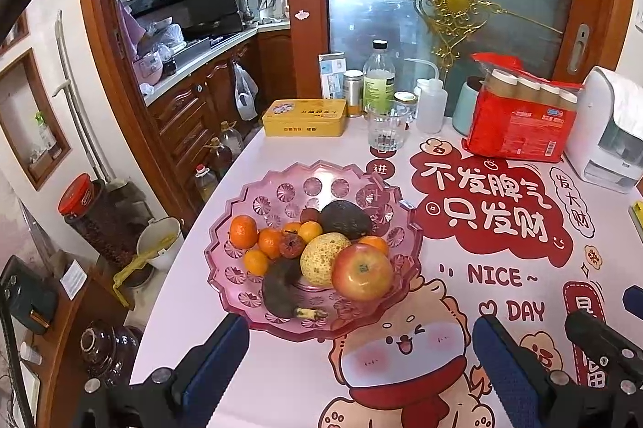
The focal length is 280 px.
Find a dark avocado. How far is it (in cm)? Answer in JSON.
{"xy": [342, 216], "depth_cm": 36.6}
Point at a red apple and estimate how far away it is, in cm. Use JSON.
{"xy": [363, 274], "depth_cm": 28.7}
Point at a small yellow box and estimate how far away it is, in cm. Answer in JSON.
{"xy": [289, 117], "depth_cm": 56.6}
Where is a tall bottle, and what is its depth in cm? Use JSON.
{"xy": [378, 67], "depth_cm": 53.5}
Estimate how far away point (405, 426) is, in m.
0.265
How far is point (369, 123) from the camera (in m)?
0.532
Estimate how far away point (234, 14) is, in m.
1.311
